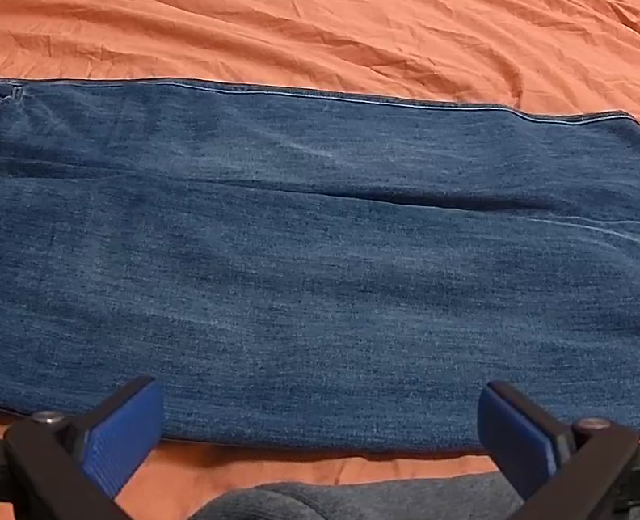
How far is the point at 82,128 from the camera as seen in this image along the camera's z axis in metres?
0.526

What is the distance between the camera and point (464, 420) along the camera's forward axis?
34.3cm

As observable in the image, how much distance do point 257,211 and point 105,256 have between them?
11.3 cm

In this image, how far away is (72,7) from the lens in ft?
2.274

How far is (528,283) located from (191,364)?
0.246m

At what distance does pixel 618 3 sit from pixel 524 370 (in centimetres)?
89.5

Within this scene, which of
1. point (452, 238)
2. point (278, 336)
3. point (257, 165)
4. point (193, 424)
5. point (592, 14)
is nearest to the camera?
point (193, 424)

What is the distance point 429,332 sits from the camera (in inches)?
15.29

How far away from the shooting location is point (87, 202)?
0.401 metres

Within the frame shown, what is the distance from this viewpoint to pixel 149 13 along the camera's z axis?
696 mm

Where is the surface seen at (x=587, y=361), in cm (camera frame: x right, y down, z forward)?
(18.0, 7.0, 37.8)

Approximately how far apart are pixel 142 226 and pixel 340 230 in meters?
0.141

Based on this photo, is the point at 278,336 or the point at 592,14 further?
the point at 592,14

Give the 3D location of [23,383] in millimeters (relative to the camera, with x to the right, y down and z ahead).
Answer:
(-178, 75, 327)

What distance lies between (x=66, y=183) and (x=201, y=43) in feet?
1.088

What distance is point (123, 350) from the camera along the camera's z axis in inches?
13.77

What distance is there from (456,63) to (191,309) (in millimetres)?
500

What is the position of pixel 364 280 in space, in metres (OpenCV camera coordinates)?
(0.030, 0.014, 0.410)

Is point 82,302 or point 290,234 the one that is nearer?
point 82,302

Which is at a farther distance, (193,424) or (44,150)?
(44,150)

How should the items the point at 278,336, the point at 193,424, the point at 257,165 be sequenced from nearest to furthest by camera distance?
1. the point at 193,424
2. the point at 278,336
3. the point at 257,165

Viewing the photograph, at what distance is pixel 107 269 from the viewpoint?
382mm

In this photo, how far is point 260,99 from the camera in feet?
1.962
